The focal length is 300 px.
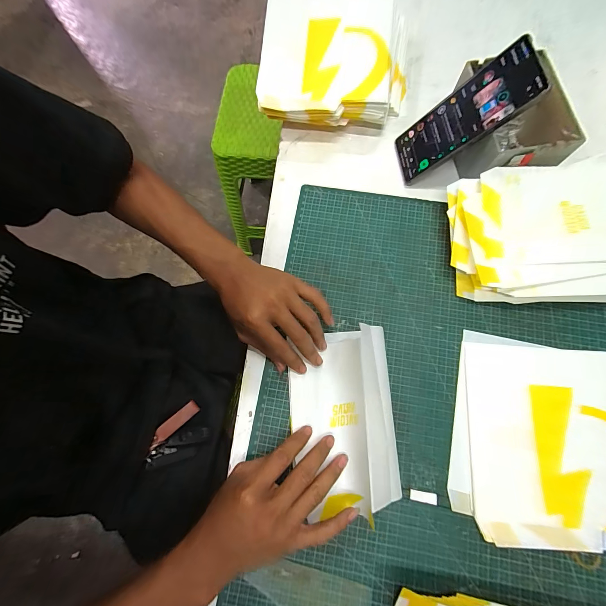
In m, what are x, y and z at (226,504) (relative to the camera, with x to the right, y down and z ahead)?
(-0.067, 0.178, 0.263)

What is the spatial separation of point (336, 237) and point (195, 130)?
1.312 meters

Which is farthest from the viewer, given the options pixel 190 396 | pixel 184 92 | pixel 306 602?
pixel 184 92

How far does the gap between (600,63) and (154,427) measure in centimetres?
87.2

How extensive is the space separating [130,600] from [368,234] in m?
0.438

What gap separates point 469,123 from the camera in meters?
0.350

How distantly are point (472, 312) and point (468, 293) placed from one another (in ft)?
0.078

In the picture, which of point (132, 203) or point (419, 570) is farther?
point (132, 203)

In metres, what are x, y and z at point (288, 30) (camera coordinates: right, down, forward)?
(-0.020, -0.388, 0.424)

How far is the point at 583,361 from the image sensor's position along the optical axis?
1.122 feet

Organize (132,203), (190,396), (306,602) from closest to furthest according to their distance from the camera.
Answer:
(306,602) < (132,203) < (190,396)

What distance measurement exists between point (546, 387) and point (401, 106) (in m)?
0.426

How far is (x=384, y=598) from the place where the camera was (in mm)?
292

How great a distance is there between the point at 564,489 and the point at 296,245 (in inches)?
15.57

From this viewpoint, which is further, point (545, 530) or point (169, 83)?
point (169, 83)

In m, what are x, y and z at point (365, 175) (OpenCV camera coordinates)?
(0.088, -0.181, 0.422)

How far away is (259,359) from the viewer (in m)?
0.358

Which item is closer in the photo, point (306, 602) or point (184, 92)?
point (306, 602)

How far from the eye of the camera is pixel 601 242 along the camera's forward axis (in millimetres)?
328

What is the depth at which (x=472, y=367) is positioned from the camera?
346 mm

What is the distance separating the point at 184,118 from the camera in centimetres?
139.6

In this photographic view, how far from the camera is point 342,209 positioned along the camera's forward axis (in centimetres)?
40.5

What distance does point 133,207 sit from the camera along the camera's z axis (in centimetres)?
35.2
